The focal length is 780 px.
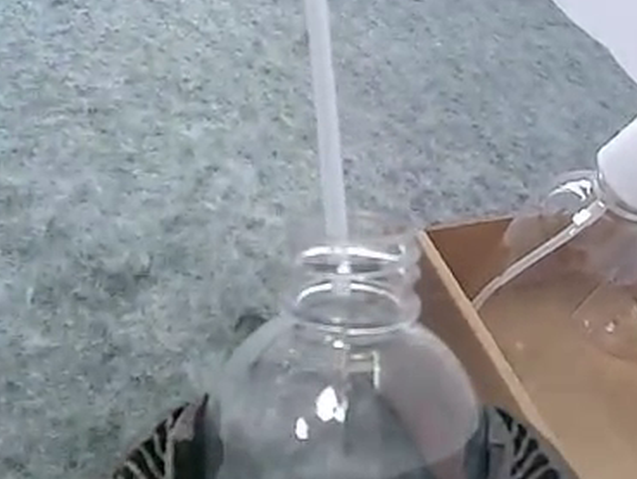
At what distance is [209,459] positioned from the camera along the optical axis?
120 mm

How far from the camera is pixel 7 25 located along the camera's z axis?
34.0 cm

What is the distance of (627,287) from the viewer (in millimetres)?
340

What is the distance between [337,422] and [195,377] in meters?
0.148

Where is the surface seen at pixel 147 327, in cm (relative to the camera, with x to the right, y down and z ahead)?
(-5.6, 2.9, 26.1)

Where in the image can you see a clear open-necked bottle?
(330, 455)

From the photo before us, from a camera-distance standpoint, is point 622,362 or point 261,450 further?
point 622,362

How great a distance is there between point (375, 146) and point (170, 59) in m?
0.101

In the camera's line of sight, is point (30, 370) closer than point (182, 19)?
Yes

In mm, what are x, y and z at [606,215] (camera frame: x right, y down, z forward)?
(80, -7, 212)

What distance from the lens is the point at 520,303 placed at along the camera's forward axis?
32.7 centimetres

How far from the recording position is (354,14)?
44.9 cm

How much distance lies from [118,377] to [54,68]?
0.149 metres

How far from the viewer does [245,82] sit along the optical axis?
1.213ft

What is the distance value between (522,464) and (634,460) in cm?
21.5

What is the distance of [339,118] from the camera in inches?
14.79

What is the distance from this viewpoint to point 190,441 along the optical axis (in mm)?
116

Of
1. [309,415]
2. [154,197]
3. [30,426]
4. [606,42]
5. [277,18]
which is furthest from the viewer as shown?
[606,42]
